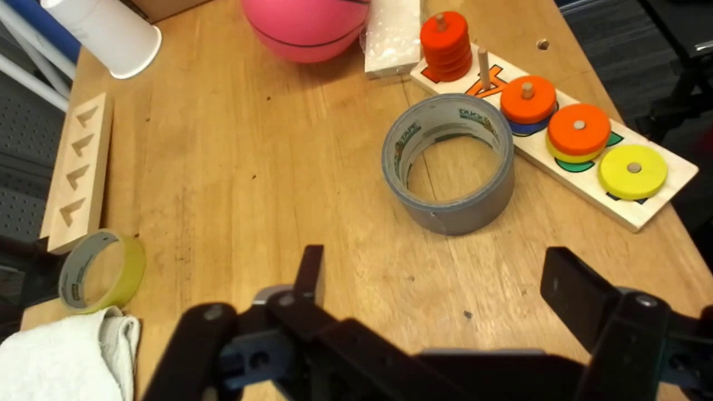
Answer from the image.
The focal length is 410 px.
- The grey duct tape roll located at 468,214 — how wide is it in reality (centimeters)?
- 8.8 centimeters
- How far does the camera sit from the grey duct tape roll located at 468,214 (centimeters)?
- 26.8 centimeters
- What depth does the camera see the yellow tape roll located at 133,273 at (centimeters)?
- 39.0 centimeters
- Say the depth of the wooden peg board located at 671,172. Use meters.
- 0.255 meters
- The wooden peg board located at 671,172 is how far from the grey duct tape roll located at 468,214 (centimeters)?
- 12.6 centimeters
